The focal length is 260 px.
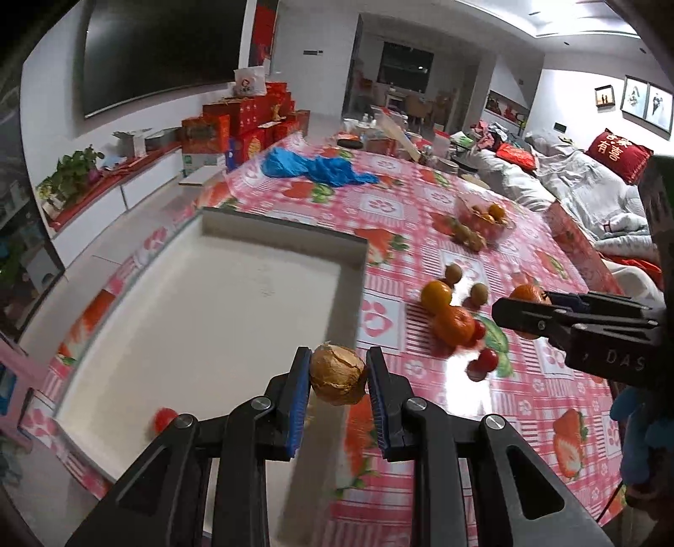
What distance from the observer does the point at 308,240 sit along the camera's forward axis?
29.0 cm

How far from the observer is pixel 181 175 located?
1.598 m

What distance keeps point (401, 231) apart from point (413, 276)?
9.9cm

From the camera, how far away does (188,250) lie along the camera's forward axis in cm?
26.8

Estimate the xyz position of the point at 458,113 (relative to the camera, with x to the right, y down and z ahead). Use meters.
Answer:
(2.381, -3.508, 3.969)

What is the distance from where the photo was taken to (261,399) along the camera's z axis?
0.256 ft

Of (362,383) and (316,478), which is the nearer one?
(362,383)

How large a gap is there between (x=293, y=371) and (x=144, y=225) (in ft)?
5.197

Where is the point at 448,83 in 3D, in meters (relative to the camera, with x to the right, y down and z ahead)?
(2.172, -4.090, 3.655)

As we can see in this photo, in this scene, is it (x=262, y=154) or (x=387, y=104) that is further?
(x=387, y=104)

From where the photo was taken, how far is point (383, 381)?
93 mm

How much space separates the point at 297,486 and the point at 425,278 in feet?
0.858

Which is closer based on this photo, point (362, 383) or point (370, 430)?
point (362, 383)

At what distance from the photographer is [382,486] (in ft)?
0.466

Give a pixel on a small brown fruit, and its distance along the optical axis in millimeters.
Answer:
(338, 373), 103 millimeters

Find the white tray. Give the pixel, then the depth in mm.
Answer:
[290, 230], 287 mm

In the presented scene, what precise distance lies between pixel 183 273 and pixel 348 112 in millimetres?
5127

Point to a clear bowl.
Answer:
[477, 220]

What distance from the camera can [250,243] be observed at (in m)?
0.296

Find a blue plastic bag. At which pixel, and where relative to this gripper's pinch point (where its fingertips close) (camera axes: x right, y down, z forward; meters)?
(313, 168), offset (-0.051, -0.269, 0.342)

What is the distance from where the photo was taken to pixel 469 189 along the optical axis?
0.594 m
